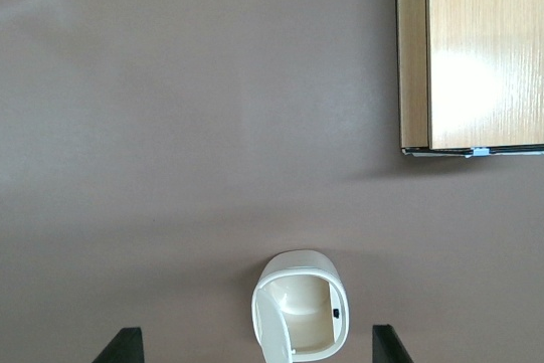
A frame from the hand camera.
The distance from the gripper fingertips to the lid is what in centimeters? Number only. 38.4
